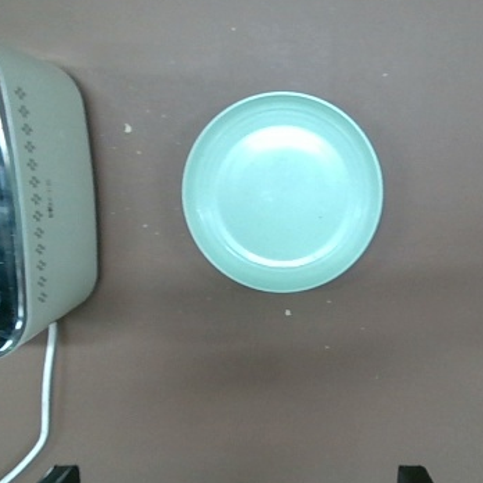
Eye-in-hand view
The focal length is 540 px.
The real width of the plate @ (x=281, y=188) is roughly 19.9 centimetres.
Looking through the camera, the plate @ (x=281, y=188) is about 55.0 centimetres away.
